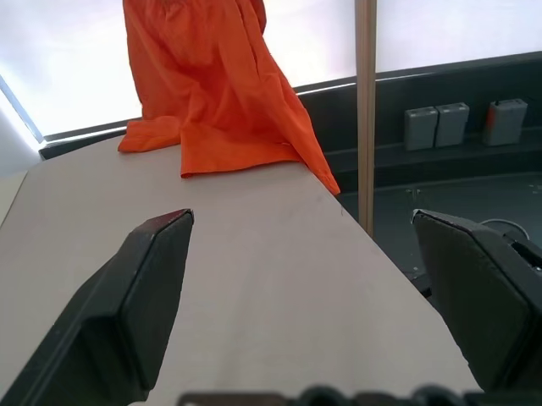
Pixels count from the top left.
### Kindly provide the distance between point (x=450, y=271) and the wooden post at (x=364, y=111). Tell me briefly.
roughly 0.666 meters

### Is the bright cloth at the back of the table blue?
No, the cloth is orange.

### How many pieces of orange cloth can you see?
There is one piece of orange cloth.

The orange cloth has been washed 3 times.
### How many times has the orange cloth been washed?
The orange cloth has been washed 3 times.

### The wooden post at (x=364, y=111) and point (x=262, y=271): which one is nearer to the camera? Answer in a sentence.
The nearer one is point (x=262, y=271).

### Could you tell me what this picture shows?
Two dark gripper fingers reach over a pale tabletop with an orange cloth draped at its far edge, beside a thin upright post and a dark area holding some grey blocks.

